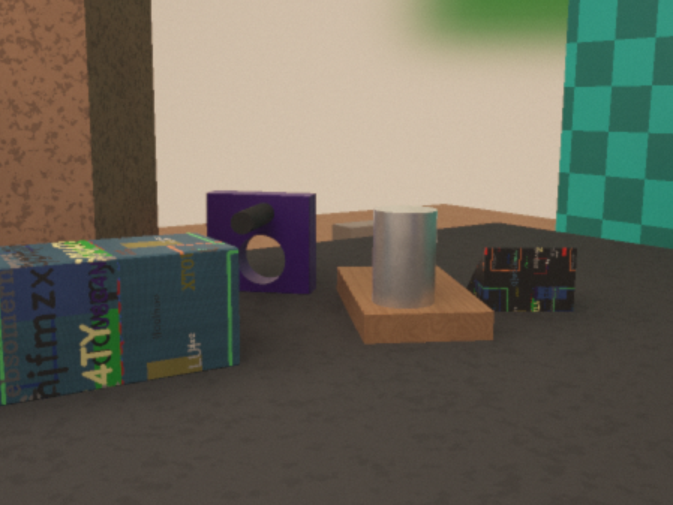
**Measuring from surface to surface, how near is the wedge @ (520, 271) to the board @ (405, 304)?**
13 millimetres

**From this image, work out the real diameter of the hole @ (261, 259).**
35 millimetres

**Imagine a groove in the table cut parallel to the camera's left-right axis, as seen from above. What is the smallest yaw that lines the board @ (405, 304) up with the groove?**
84 degrees

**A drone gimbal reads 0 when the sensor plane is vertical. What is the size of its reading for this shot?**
10 degrees

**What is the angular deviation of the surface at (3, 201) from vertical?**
0 degrees

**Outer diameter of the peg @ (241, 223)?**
15 millimetres

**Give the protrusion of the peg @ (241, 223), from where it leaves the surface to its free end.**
52 millimetres

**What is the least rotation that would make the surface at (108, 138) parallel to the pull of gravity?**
0 degrees

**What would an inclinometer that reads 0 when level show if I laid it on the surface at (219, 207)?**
90 degrees

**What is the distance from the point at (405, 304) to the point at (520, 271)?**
101 millimetres

